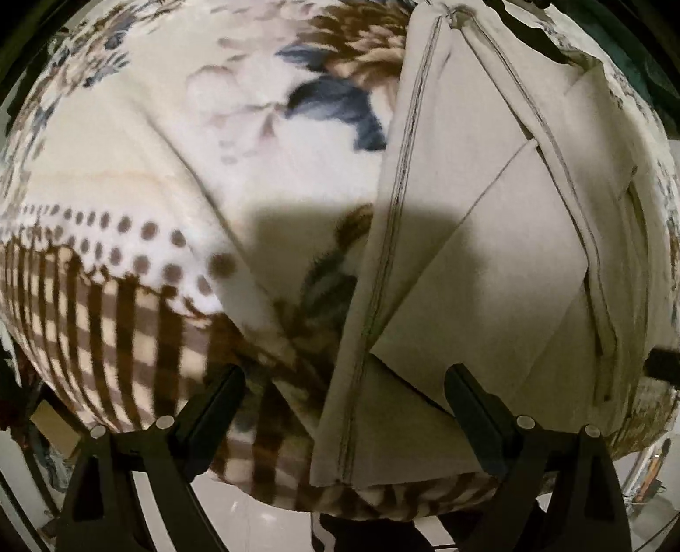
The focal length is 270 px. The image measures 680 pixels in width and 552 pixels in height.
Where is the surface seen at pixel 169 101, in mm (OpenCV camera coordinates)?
(-185, -192, 202)

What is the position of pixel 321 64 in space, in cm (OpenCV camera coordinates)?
(-2.0, -21.8, 21.3)

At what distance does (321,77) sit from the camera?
208mm

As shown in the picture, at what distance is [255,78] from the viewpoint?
0.211 metres

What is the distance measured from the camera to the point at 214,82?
0.694 ft

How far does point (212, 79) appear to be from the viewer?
212 mm

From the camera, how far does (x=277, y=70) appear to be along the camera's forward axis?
8.38 inches

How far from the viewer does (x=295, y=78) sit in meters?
0.208

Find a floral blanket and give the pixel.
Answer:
(136, 178)

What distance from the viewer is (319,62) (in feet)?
0.702

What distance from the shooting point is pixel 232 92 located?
0.682ft

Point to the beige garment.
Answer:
(508,239)
